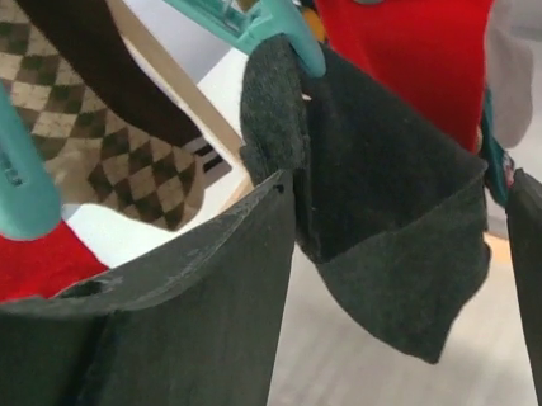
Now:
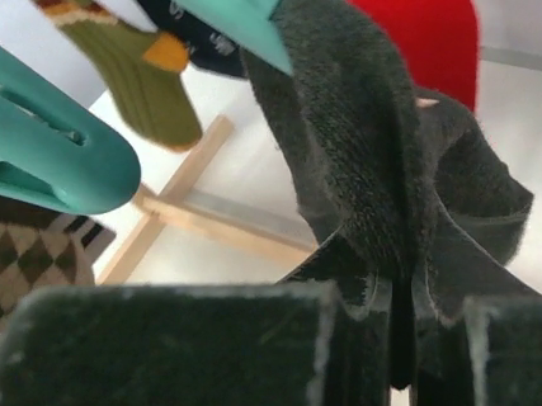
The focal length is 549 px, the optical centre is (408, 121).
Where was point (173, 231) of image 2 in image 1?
hidden
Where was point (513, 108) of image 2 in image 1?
out of view
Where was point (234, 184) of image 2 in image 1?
hidden
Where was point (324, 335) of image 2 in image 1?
on the gripper
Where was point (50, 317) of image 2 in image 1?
on the gripper
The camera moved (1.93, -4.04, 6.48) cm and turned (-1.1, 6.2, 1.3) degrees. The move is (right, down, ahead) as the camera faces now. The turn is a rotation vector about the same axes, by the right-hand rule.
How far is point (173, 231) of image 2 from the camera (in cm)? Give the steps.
Same point in image 1: hidden, so can't triangulate
Estimated depth ≈ 59.1 cm
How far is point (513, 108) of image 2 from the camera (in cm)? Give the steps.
Same point in image 1: out of view, so can't triangulate
Estimated depth ≈ 57.0 cm
